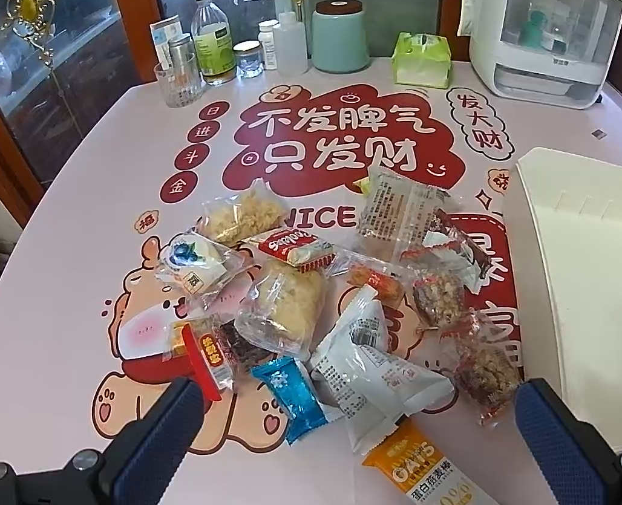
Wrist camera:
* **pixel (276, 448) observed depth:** 10.8in
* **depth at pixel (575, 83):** 20.5in
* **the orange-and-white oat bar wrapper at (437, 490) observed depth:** 8.8in
